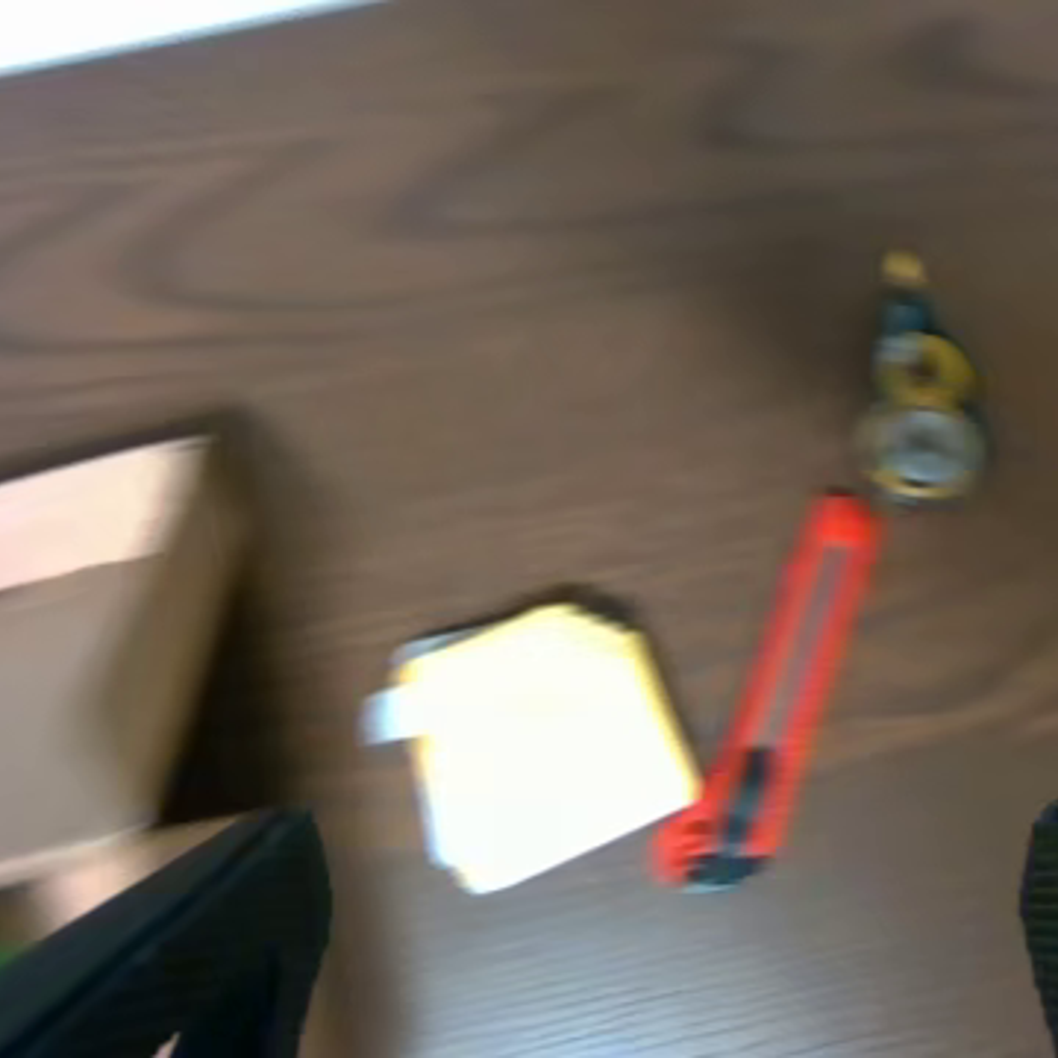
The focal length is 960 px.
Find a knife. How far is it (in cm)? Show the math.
Pixel: (777, 692)
Opposite edges: (697, 886), (873, 511)
Apparent size = √((873 - 697)² + (886 - 511)²) = 414 px
Physical size ≈ 14.7 cm
Depth = focal length × physical size / apparent size = 960 × 14.7 / 414 = 34.1 cm
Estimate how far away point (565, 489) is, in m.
0.36
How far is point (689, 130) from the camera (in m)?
0.39
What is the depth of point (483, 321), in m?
0.38
